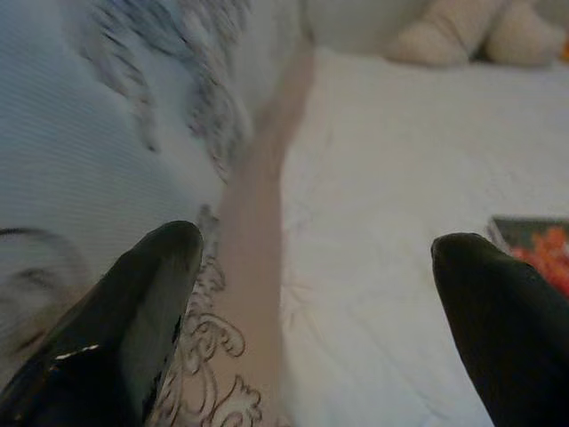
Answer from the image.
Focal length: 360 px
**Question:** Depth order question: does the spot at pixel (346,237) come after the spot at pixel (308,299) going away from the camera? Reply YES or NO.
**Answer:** YES

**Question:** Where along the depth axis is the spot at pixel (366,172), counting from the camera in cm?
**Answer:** 49.4 cm

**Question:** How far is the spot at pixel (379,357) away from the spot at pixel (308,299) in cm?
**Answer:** 7.3 cm

